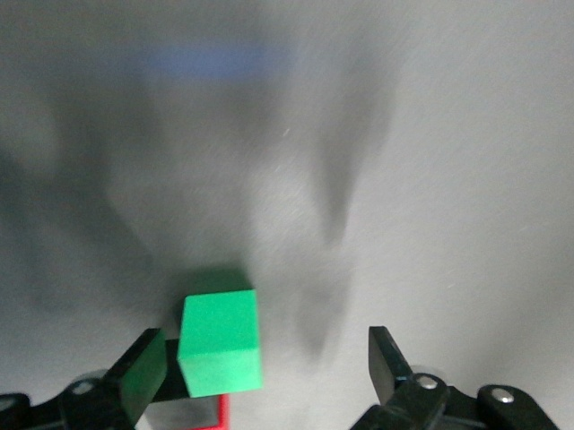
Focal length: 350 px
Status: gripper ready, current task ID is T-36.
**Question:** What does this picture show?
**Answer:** A green block sits near a black gripper's two fingers on a pale grey surface with soft shadows, with part of something red at the bottom edge.

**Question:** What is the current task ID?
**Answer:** The current task ID is T-36.

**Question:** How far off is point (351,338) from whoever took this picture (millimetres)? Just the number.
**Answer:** 211

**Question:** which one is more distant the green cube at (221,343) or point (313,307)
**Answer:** point (313,307)

